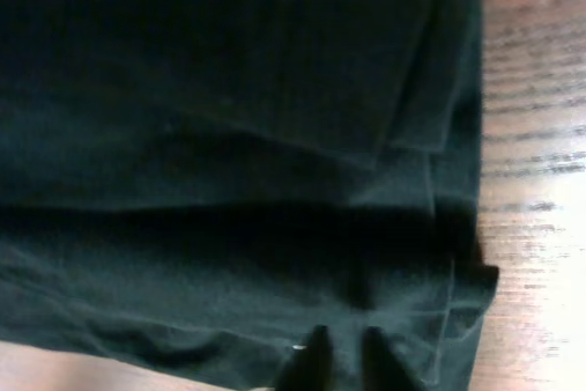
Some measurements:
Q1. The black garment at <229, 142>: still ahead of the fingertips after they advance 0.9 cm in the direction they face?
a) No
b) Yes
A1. b)

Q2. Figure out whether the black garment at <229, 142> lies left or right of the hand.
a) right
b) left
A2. b)

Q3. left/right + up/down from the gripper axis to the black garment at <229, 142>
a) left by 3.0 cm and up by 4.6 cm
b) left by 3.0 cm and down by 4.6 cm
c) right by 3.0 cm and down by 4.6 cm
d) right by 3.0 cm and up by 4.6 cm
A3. a)

